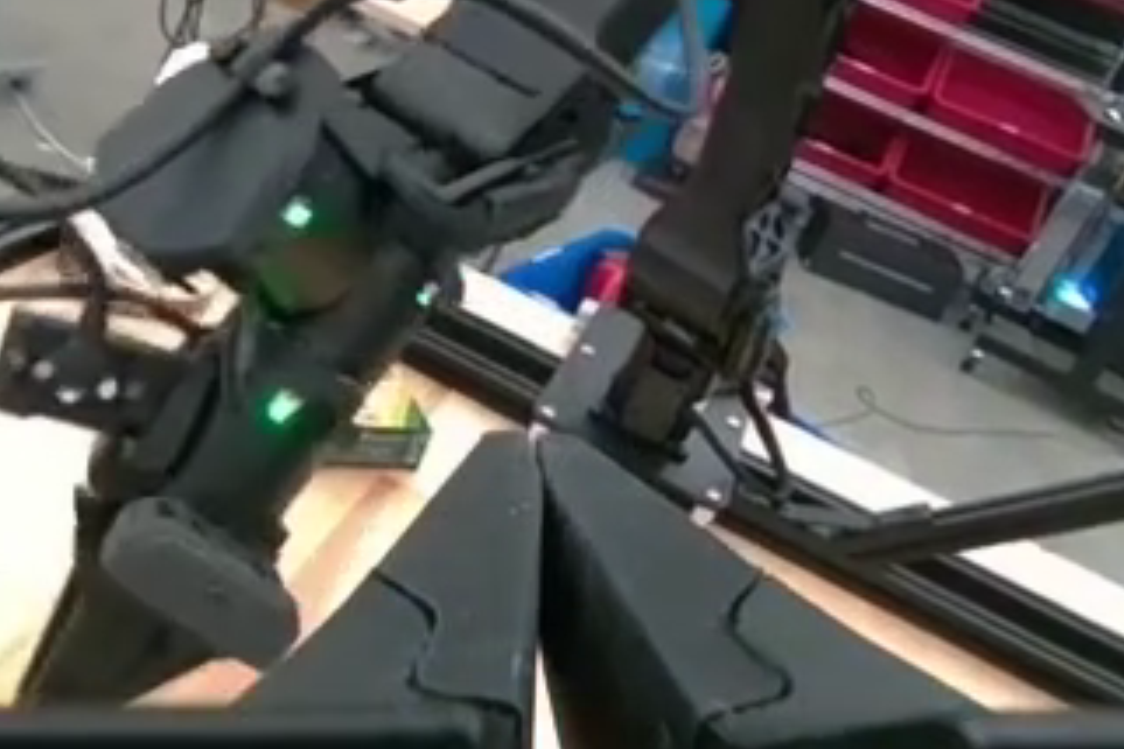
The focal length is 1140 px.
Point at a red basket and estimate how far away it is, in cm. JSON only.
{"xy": [996, 106], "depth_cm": 380.4}
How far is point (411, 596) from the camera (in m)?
0.07
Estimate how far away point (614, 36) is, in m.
0.39
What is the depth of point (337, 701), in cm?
5.9
